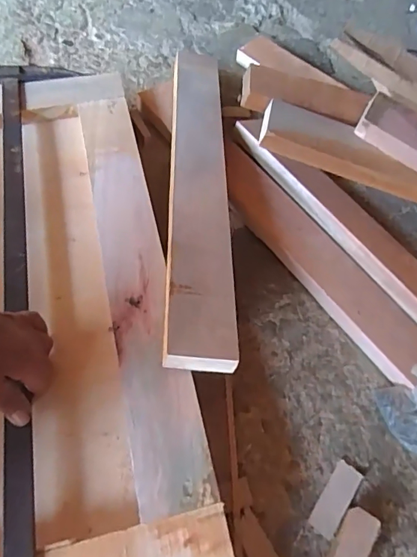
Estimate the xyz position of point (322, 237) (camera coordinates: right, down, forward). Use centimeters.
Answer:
(16.9, -6.3, 68.8)

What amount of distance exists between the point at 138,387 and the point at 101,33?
786 millimetres

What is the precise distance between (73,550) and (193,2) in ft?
3.505

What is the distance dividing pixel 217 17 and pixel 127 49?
0.794 feet

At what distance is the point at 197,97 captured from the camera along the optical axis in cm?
75.6

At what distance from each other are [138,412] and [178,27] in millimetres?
847

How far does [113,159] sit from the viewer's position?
663 mm

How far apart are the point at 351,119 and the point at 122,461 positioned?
550mm

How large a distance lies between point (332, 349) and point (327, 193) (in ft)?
0.828

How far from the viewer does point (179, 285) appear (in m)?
0.539

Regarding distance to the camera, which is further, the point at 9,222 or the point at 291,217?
the point at 291,217

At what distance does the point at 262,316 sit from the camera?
66.1cm

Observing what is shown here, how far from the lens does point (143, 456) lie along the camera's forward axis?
493 mm

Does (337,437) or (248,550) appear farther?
(337,437)

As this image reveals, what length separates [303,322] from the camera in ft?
2.154

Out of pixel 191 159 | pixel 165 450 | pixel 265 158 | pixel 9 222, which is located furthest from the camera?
pixel 265 158

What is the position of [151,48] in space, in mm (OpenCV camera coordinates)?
(-122, -489, 928)

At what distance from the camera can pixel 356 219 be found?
0.726m

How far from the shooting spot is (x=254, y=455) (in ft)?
1.919

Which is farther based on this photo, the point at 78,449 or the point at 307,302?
the point at 307,302

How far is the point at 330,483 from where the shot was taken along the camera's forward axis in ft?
1.862

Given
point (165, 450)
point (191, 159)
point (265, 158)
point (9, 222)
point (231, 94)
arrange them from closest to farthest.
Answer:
point (165, 450)
point (9, 222)
point (191, 159)
point (265, 158)
point (231, 94)

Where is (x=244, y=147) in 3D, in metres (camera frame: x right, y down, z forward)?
(0.060, -0.218, 0.749)
